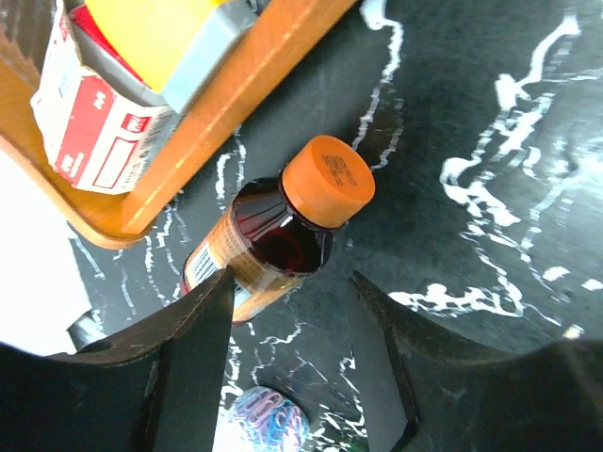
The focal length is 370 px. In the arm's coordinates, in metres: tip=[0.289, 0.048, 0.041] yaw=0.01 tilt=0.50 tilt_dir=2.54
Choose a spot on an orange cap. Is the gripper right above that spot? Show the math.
Orange cap: at (327, 179)
Going straight down, the gripper lands at: (290, 275)
Offset right in the picture ≈ 0.018 m
Offset up in the picture ≈ 0.052 m
Picture right, in the arm's axes = (cos(yaw), sin(yaw)) = (cos(0.01), sin(0.01)) = (1.000, 0.010)
Picture up, in the arm's axes = (-sin(yaw), cos(yaw)) = (-0.010, 1.000)
Move = offset right · picture right + offset up · picture up = 0.018 · (1.000, 0.010) + 0.052 · (-0.010, 1.000) = (0.017, 0.052) m
New position = tip + move = (0.289, 0.048) + (0.017, 0.052) = (0.306, 0.100) m
Distance to move = √(0.017² + 0.052²) = 0.055 m
Lined up (within 0.02 m)? 0.055 ≥ 0.02, so no
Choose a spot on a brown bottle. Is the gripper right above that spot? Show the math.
Brown bottle: at (275, 233)
Going straight down, the gripper lands at: (290, 275)
Offset right in the picture ≈ 0.001 m
Offset up in the picture ≈ 0.030 m
Picture right, in the arm's axes = (cos(yaw), sin(yaw)) = (cos(0.01), sin(0.01)) = (1.000, 0.010)
Picture up, in the arm's axes = (-sin(yaw), cos(yaw)) = (-0.010, 1.000)
Move = offset right · picture right + offset up · picture up = 0.001 · (1.000, 0.010) + 0.030 · (-0.010, 1.000) = (0.001, 0.030) m
New position = tip + move = (0.289, 0.048) + (0.001, 0.030) = (0.290, 0.078) m
Distance to move = √(0.001² + 0.030²) = 0.030 m
Lined up (within 0.02 m)? 0.030 ≥ 0.02, so no
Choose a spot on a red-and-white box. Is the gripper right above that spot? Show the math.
Red-and-white box: at (104, 131)
Going straight down, the gripper lands at: (290, 275)
Offset right in the picture ≈ -0.079 m
Offset up in the picture ≈ 0.051 m
Picture right, in the arm's axes = (cos(yaw), sin(yaw)) = (cos(0.01), sin(0.01)) = (1.000, 0.010)
Picture up, in the arm's axes = (-sin(yaw), cos(yaw)) = (-0.010, 1.000)
Move = offset right · picture right + offset up · picture up = -0.079 · (1.000, 0.010) + 0.051 · (-0.010, 1.000) = (-0.080, 0.050) m
New position = tip + move = (0.289, 0.048) + (-0.080, 0.050) = (0.209, 0.098) m
Distance to move = √((-0.080)² + 0.050²) = 0.094 m
Lined up (within 0.02 m)? 0.094 ≥ 0.02, so no
